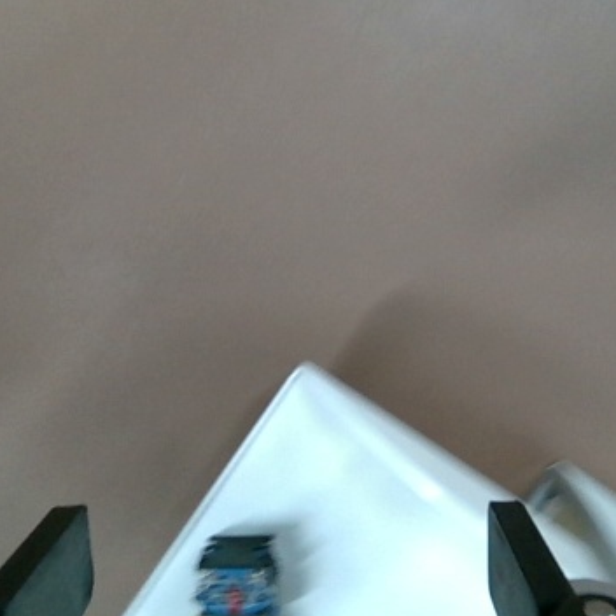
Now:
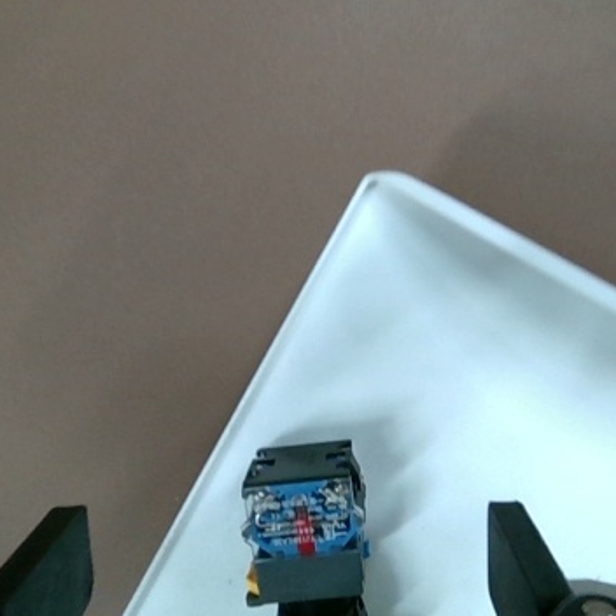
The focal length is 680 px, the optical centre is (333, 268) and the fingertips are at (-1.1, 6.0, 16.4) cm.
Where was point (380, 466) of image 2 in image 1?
[291, 555]
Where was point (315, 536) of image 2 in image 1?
[242, 604]
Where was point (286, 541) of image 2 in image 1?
[222, 606]
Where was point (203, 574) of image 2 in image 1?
out of view
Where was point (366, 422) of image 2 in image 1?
[283, 525]
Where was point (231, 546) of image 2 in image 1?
[185, 601]
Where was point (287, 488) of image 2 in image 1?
[225, 571]
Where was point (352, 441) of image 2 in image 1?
[273, 537]
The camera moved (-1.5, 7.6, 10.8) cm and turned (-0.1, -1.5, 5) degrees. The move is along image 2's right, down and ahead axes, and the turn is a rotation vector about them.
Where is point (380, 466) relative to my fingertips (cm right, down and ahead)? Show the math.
In image 1: (291, 555)
Lens distortion: small
Without the rotation = (291, 555) rotated by (0.1, 1.5, -5) degrees = (334, 555)
Parallax in y = 555 − 466 = 89 px
Pixels from centre = 555 − 268 = 287 px
Depth = (focal length × move down − pixels from centre × move ahead) ÷ parallax = (680 × 7.6 − 287 × 10.8) ÷ 89 = (5168 − 3099.6) ÷ 89 = 2068.4 ÷ 89 = 23.2 cm
Right of the camera = (x − centre x) × depth ÷ focal length = (380 − 333) × 23.2 ÷ 680 = 1.6 cm
Down from the camera = (y − centre y) × depth ÷ focal length = (466 − 268) × 23.2 ÷ 680 = 6.8 cm
From the fingertips = (right, down, depth) − fingertips = (1.6, 6.8, 23.2) − (-1.1, 6.0, 16.4) = (2.7, 0.8, 6.8) cm
Between the fingers? no
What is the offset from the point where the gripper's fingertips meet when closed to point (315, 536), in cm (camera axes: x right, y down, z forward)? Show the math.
In image 1: (242, 604)
Lens distortion: small
Without the rotation = (242, 604) rotated by (0.1, 1.5, -5) degrees = (290, 608)
Parallax in y = 608 − 536 = 72 px
Pixels from centre = 608 − 268 = 340 px
Depth = (focal length × move down − pixels from centre × move ahead) ÷ parallax = (680 × 7.6 − 340 × 10.8) ÷ 72 = (5168 − 3672) ÷ 72 = 1496 ÷ 72 = 20.8 cm
Right of the camera = (x − centre x) × depth ÷ focal length = (315 − 333) × 20.8 ÷ 680 = -0.6 cm
Down from the camera = (y − centre y) × depth ÷ focal length = (536 − 268) × 20.8 ÷ 680 = 8.2 cm
From the fingertips = (right, down, depth) − fingertips = (-0.6, 8.2, 20.8) − (-1.1, 6.0, 16.4) = (0.5, 2.2, 4.4) cm
Between the fingers? no
